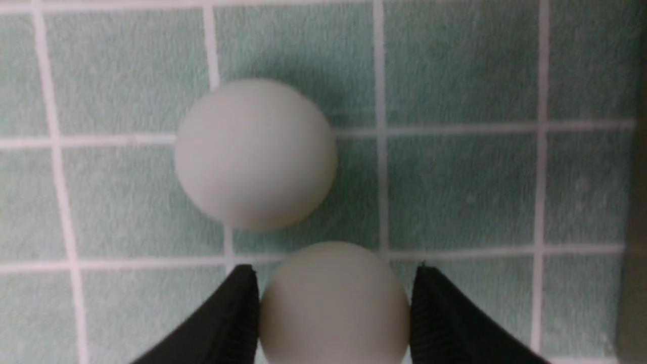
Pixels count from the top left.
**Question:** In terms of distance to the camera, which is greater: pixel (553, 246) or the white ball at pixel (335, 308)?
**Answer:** My answer is pixel (553, 246).

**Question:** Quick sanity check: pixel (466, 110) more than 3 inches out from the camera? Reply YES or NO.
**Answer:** YES.

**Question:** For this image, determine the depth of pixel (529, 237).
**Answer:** I'd say 5.7 inches.

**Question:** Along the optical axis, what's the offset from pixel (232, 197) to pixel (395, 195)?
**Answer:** Pixel (395, 195) is 1.2 inches farther back.

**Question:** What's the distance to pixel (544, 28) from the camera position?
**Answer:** That's 5.4 inches.

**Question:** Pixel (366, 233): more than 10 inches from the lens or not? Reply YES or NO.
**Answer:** NO.

